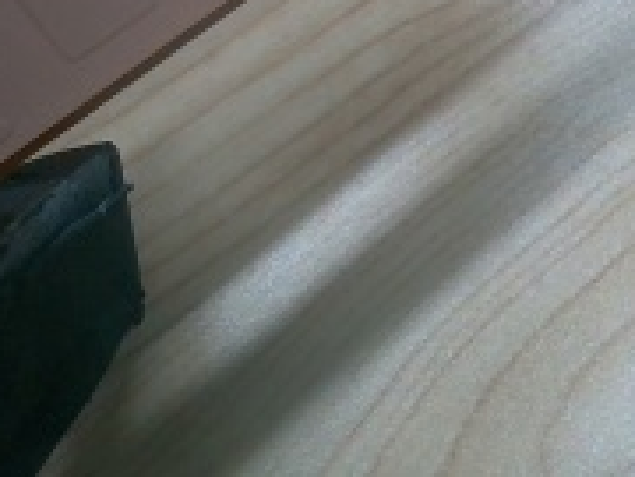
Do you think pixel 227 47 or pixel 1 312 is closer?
pixel 1 312

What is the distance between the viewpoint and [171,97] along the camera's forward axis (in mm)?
110

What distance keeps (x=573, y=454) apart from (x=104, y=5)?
76mm

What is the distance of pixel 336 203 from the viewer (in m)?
0.101

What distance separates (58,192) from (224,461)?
0.036m

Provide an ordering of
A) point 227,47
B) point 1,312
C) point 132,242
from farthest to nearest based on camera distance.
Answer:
point 227,47
point 132,242
point 1,312

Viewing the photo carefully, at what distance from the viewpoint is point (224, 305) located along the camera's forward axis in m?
0.099

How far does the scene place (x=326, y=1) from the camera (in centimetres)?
11.2

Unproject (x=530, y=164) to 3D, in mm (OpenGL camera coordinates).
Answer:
(29, 10, -99)

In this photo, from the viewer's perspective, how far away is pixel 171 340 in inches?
3.88

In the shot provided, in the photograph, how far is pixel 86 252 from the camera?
3.19 inches

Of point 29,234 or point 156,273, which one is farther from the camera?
point 156,273

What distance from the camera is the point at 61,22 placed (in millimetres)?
92

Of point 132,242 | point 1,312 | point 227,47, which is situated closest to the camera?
point 1,312

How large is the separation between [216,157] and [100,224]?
2.6cm

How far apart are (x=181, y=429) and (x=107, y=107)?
0.150 ft

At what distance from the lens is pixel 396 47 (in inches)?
4.25

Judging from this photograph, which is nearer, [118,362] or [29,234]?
[29,234]

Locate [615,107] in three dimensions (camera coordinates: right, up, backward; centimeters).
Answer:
(4.1, 1.8, -10.0)

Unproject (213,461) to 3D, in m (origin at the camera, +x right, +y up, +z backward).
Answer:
(-0.011, -0.025, -0.093)

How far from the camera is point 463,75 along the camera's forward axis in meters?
0.105

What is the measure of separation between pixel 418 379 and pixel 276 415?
17mm

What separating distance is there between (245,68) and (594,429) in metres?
0.067
